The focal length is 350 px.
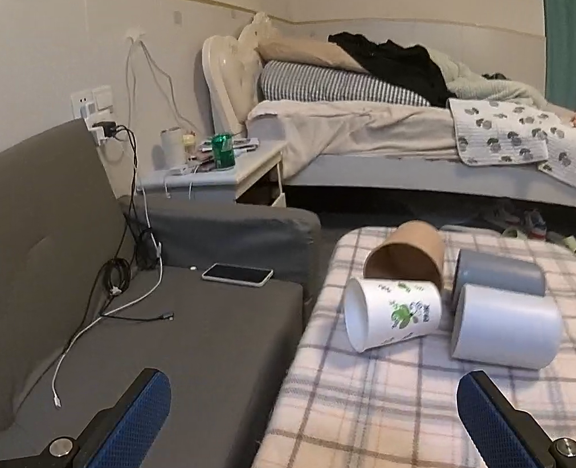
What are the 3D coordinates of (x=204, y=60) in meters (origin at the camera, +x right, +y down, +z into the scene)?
(-0.359, -0.739, 1.327)

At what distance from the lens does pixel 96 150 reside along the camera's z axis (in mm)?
805

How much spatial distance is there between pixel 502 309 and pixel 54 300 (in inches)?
31.31

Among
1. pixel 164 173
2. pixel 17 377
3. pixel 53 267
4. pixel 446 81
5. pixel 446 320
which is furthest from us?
pixel 446 81

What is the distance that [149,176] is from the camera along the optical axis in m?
1.16

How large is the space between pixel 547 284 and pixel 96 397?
75.4 cm

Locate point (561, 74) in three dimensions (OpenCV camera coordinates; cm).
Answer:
(220.5, -142.5, 203.0)

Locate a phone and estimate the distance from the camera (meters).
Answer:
(237, 275), 0.825 meters

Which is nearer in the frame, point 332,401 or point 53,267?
point 332,401

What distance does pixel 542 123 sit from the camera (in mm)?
1152

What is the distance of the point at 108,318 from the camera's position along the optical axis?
72.5 centimetres

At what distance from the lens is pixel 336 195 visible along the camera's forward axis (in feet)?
6.04

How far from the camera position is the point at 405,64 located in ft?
4.76

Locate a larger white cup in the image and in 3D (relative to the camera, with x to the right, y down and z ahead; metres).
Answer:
(508, 334), at (0.190, 0.082, 0.250)

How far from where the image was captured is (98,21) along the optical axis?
0.83 m

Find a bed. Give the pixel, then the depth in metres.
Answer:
[440, 140], 1.301 metres

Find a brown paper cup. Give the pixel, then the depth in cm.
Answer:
(408, 251), 36.2 cm

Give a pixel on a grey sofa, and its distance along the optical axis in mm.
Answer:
(12, 294), 543 mm

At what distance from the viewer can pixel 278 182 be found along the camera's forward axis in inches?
57.29

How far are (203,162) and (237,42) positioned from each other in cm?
85.1

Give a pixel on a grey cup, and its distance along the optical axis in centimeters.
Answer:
(499, 274), 30.8 centimeters

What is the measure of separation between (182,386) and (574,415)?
56.4 cm

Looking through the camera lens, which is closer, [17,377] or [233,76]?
[17,377]
